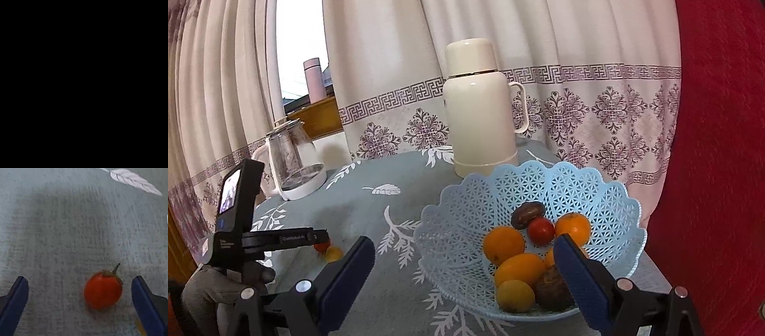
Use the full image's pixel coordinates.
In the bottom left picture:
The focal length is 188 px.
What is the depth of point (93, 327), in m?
0.119
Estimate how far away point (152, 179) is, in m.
0.257
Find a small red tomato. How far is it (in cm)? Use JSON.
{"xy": [103, 290], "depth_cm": 11.8}
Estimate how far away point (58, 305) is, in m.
0.127
